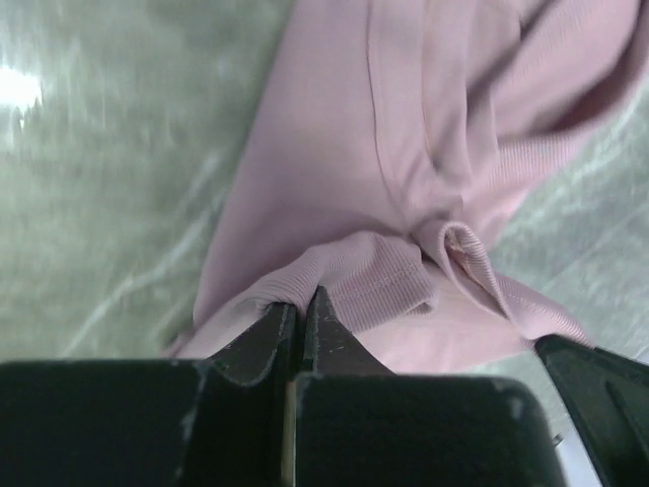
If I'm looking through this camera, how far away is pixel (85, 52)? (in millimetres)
128 mm
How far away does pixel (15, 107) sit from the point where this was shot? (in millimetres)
129 mm
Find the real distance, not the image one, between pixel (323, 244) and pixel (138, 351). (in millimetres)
114 mm
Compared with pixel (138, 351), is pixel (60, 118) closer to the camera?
yep
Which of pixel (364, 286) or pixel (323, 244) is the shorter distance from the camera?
pixel (364, 286)
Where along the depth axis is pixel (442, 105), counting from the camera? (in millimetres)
189 mm
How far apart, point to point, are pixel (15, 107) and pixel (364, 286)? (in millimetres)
142 mm
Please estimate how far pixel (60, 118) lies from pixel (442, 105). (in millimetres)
159 mm
